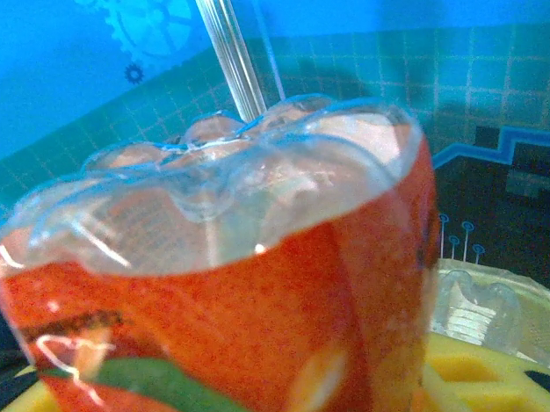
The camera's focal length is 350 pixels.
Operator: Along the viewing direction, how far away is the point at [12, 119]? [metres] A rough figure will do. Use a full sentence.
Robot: The point at [12, 119] appears at a camera distance of 0.46 m.
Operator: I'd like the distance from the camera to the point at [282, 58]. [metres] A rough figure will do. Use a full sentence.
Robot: The depth of the point at [282, 58] is 0.57 m.
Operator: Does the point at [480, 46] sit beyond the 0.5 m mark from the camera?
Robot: no
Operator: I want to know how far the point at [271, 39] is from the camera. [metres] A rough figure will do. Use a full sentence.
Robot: The range from the camera to the point at [271, 39] is 0.56 m.
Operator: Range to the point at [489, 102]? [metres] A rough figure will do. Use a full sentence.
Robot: From the lens, the point at [489, 102] is about 0.38 m away.
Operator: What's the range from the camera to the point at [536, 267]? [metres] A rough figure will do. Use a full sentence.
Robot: Along the camera's viewing axis, the point at [536, 267] is 0.46 m out.
